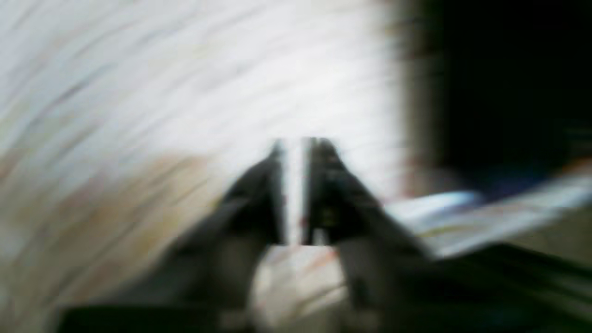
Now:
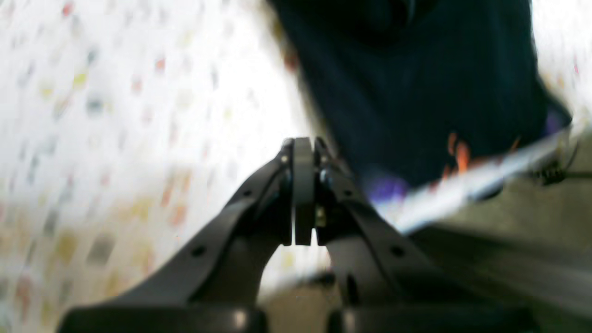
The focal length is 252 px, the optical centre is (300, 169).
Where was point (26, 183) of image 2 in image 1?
[148, 154]
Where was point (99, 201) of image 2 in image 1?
[213, 179]
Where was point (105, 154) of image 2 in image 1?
[222, 135]
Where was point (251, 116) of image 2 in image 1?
[361, 114]
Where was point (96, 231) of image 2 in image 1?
[208, 208]
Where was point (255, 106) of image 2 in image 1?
[367, 105]
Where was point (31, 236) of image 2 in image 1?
[148, 204]
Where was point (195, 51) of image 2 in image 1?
[314, 43]
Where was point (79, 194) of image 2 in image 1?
[195, 171]
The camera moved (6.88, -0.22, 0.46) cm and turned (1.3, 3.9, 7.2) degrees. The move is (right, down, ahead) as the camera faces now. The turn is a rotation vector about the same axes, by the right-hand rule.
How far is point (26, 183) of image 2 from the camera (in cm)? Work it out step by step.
In image 1: (148, 154)
Lens distortion: too large to triangulate
Estimated depth ~ 17.5 cm
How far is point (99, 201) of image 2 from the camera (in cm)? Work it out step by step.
In image 1: (213, 179)
Lens distortion: small
With the camera's turn undone = (213, 179) rotated by (-1.3, -3.9, -7.2) degrees = (196, 197)
Parallax in x = 196 - 99 = 97 px
Pixels from centre = 196 - 300 = -104 px
Depth = (focal length * move right - pixels from centre * move ahead) / parallax = (252 * 6.88 - (-104) * 0.46) / 97 = (1733.76 - (-47.84)) / 97 = 1781.6 / 97 = 18.4 cm
